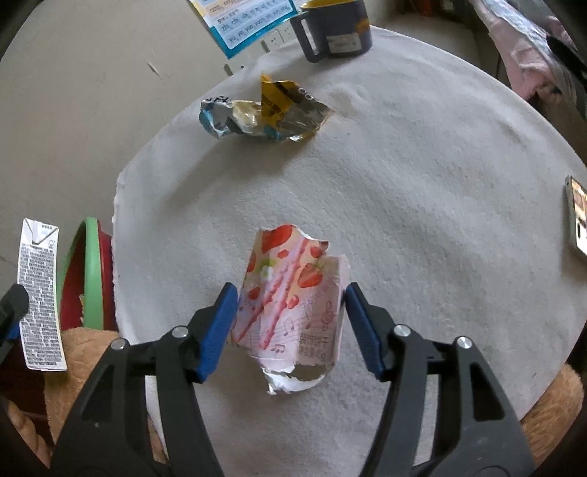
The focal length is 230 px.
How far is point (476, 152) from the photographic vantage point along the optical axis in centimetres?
12.8

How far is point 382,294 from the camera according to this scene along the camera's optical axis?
122 mm

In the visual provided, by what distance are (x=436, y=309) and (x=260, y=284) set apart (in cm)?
10.2

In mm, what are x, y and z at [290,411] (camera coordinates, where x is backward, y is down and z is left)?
(-110, 115, 1)

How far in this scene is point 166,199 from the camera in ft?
0.735

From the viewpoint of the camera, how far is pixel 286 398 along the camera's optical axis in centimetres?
11.4

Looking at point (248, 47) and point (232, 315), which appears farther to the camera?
point (248, 47)

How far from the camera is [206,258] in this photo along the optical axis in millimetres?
174

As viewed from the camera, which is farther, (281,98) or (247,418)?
(281,98)

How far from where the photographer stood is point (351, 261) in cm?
13.6

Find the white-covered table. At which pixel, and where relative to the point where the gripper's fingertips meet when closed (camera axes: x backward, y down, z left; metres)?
[421, 165], offset (-0.013, -0.085, -0.094)

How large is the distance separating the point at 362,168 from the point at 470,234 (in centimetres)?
9.2

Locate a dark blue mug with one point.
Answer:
[334, 26]

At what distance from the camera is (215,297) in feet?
0.516

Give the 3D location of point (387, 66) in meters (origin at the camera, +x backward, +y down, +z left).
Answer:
(-0.195, -0.192, -0.111)

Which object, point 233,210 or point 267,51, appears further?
point 267,51

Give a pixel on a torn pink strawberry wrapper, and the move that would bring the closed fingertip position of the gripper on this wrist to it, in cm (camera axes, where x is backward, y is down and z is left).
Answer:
(289, 293), offset (2.0, -0.5, 0.3)

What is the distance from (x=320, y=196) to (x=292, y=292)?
0.254ft

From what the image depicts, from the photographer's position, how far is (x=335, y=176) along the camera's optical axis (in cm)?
16.3

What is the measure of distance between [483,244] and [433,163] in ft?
0.231

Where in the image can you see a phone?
(576, 219)

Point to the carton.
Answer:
(38, 293)
